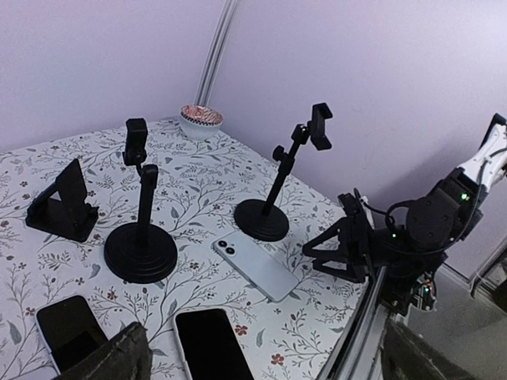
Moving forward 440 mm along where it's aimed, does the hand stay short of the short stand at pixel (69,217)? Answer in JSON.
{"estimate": false}
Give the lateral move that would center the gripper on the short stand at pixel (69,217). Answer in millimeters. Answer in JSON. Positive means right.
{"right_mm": -279}
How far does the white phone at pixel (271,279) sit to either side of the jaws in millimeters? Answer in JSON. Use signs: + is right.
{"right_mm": 10}
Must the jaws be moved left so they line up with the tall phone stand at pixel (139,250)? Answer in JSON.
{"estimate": true}
